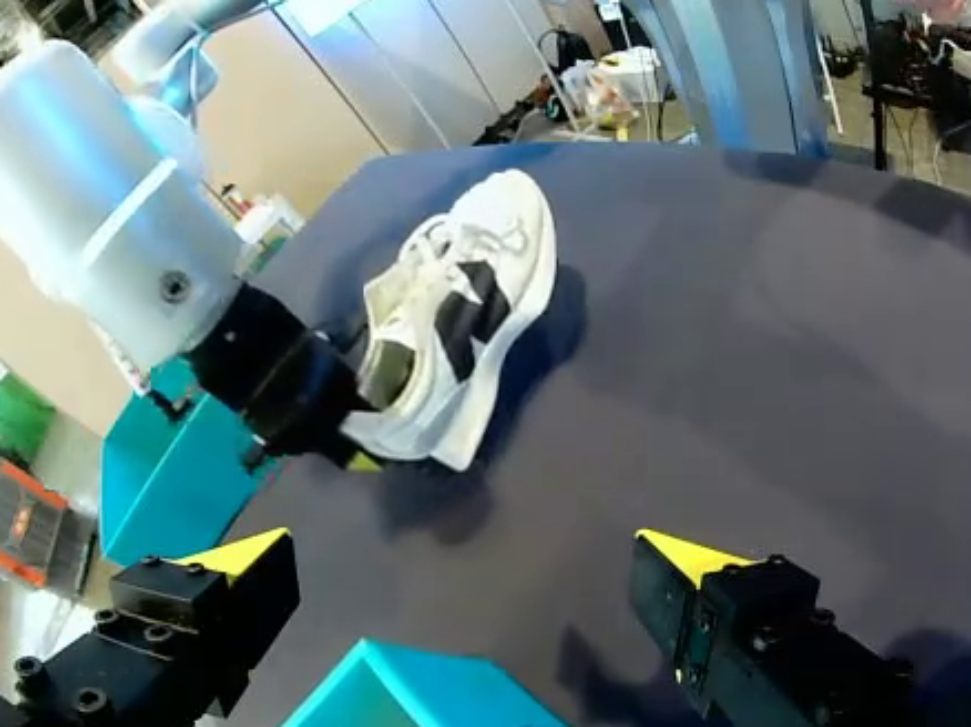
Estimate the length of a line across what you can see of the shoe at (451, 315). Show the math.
Real size ≈ 12.6 cm
Opposite edges: (374, 278), (510, 344)
Apparent size = sqrt((510 - 374)^2 + (344 - 278)^2) = 151 px
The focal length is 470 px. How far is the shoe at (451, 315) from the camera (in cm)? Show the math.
Depth = focal length * real size / apparent size = 470 * 12.6 / 151 = 39.2 cm
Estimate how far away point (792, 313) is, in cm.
34.4
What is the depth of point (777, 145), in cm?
71.4
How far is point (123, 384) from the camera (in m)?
2.214
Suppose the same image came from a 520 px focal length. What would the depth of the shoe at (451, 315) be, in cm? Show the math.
Depth = focal length * real size / apparent size = 520 * 12.6 / 151 = 43.4 cm
